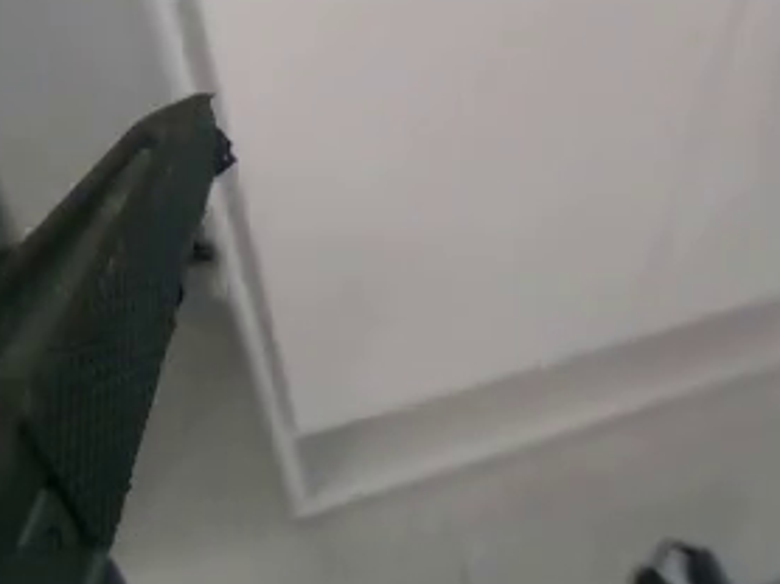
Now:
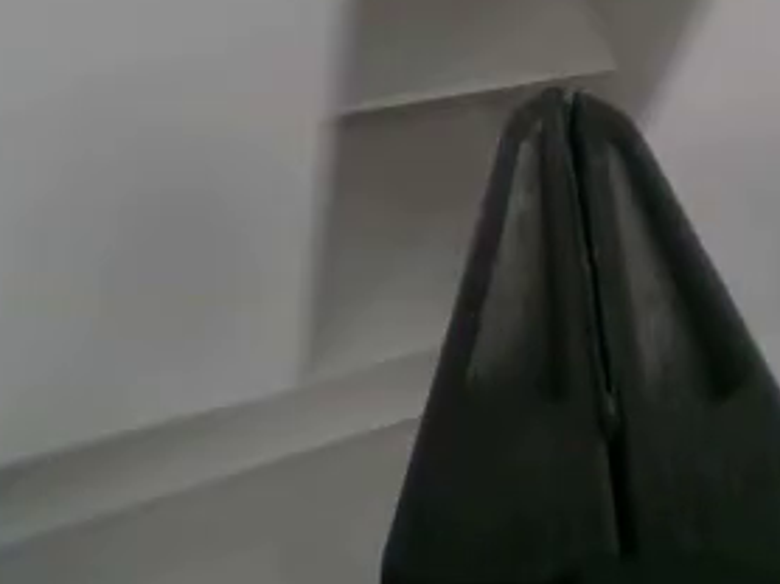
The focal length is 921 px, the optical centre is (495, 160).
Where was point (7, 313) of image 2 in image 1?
[447, 93]
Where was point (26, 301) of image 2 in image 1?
[467, 81]
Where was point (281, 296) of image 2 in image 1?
[677, 91]
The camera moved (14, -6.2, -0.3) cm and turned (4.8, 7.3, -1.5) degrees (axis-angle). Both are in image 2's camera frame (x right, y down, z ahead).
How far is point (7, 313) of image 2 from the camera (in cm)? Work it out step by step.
In image 1: (447, 93)
Lens distortion: small
Without the rotation = (447, 93) rotated by (-4.8, -7.3, 1.5) degrees = (329, 167)
Parallax in x = 329 - 7 = 322 px
Pixels from centre = 329 - 495 = -166 px
Depth = (focal length * move right - pixels from centre * move ahead) / parallax = (921 * 14 - (-166) * (-0.3)) / 322 = (12894 - 49.8) / 322 = 12844.2 / 322 = 39.9 cm
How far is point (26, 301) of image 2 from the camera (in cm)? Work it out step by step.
In image 1: (467, 81)
Lens distortion: small
Without the rotation = (467, 81) rotated by (-4.8, -7.3, 1.5) degrees = (350, 156)
Parallax in x = 350 - 26 = 324 px
Pixels from centre = 350 - 495 = -145 px
Depth = (focal length * move right - pixels from centre * move ahead) / parallax = (921 * 14 - (-145) * (-0.3)) / 324 = (12894 - 43.5) / 324 = 12850.5 / 324 = 39.7 cm
